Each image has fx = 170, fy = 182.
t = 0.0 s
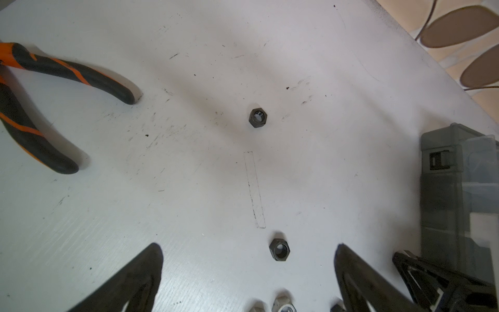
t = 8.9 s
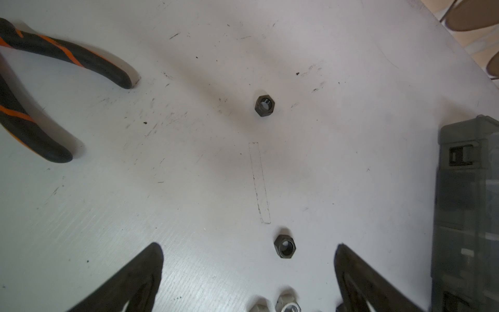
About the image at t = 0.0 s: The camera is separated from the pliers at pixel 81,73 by 17 centimetres.
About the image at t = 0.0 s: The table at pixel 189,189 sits 20 centimetres from the camera.
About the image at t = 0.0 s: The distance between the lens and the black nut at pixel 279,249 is 21 centimetres.
